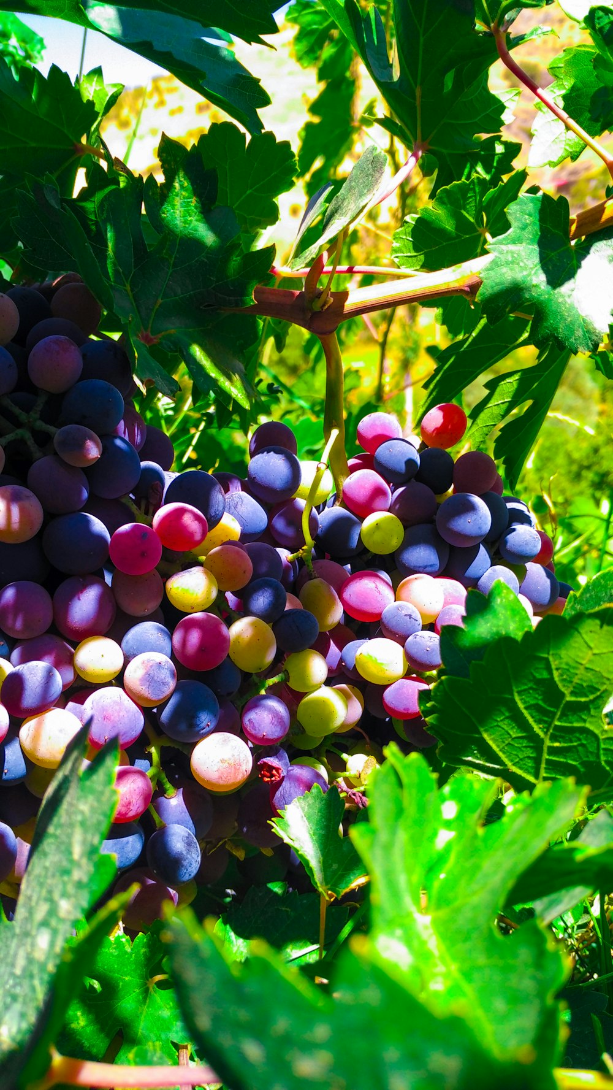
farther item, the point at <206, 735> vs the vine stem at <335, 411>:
vine stem at <335, 411>
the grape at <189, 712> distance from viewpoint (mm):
248
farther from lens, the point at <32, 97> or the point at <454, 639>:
point at <32, 97>
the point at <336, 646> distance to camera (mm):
292
